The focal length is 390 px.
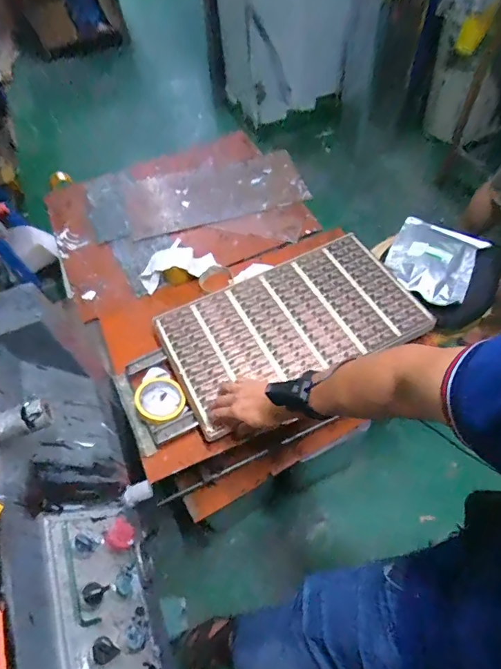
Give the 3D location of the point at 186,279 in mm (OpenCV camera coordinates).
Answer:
(-150, -127, 949)

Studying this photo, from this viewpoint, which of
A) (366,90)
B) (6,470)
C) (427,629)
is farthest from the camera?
(366,90)

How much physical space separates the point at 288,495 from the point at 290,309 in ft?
2.27

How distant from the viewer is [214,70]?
2.29 m

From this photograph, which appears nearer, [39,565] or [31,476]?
[39,565]

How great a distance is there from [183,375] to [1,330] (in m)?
0.32

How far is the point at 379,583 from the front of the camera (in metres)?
0.47

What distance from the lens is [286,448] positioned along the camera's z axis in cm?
95.5

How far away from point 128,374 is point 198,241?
0.44 metres

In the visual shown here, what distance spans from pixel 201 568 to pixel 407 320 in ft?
3.09

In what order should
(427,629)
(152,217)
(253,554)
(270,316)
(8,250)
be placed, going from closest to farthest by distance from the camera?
(427,629)
(270,316)
(152,217)
(253,554)
(8,250)

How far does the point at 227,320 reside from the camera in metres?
0.84

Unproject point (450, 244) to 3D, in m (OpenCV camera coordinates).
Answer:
(0.495, -0.221, 0.975)

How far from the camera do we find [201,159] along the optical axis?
49.46 inches

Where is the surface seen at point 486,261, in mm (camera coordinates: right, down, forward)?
(640, -196, 1064)

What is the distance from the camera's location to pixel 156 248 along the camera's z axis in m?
1.06

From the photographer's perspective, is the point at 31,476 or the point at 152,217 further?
the point at 152,217

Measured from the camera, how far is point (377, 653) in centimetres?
43.4

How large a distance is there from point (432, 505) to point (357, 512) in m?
0.23

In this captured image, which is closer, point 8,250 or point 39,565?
point 39,565

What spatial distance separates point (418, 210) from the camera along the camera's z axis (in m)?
2.51

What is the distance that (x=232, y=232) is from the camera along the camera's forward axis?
1079 mm

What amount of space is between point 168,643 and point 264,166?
4.473 feet
